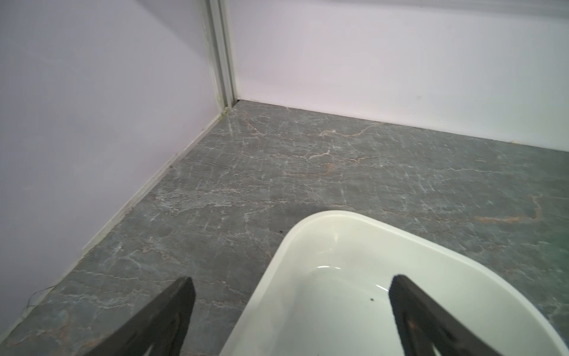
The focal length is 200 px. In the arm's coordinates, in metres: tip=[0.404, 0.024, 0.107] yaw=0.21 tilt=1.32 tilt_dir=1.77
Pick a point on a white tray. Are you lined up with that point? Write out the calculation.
White tray: pixel (319, 307)
Going straight down, the gripper lands at: (282, 342)
Error right in the picture ~ 0.030 m
Error up in the picture ~ 0.022 m
Picture right, in the arm's axes = (cos(yaw), sin(yaw)) = (cos(0.21), sin(0.21)) = (0.978, 0.208)
Picture up, in the arm's axes = (-sin(yaw), cos(yaw)) = (-0.208, 0.978)
Move = error right * picture right + error up * picture up = 0.030 * (0.978, 0.208) + 0.022 * (-0.208, 0.978) = (0.025, 0.028) m
Goal = tip + move = (0.404, 0.024) + (0.025, 0.028) = (0.429, 0.052) m
Distance to move = sqrt(0.025**2 + 0.028**2) = 0.038 m
Lined up (within 0.02 m)? 0.038 >= 0.02, so no
